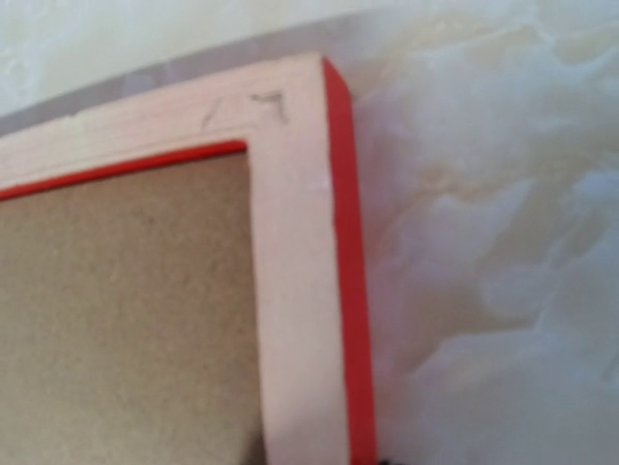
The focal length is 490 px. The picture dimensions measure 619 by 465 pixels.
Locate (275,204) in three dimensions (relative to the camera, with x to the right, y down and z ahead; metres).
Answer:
(-0.005, -0.005, 0.089)

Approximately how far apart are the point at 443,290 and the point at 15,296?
108 millimetres

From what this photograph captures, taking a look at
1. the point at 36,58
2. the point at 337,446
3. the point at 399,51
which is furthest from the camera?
the point at 36,58

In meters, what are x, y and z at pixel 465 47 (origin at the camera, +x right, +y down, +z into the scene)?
(0.034, -0.039, 0.099)

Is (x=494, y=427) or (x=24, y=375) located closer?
(x=494, y=427)

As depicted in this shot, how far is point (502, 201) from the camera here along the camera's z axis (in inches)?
3.69

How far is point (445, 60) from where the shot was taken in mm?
100

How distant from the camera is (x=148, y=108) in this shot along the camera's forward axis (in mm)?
102

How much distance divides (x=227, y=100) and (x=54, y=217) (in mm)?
56

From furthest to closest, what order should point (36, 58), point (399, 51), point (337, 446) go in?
point (36, 58) > point (399, 51) > point (337, 446)

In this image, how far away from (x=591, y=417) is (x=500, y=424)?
1.8 cm

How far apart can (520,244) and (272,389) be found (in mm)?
55

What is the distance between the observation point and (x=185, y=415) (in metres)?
0.10

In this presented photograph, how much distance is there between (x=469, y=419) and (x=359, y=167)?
57mm

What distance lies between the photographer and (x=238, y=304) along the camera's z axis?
0.331ft

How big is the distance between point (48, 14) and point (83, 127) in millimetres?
73

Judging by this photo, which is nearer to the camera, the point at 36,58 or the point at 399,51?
the point at 399,51

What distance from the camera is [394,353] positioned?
9.9 centimetres

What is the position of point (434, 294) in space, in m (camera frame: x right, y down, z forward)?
(0.026, 0.012, 0.097)

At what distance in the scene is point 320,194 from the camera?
86 millimetres

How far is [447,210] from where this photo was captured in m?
0.10

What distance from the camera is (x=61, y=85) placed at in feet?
0.46

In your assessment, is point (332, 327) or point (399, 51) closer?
point (332, 327)
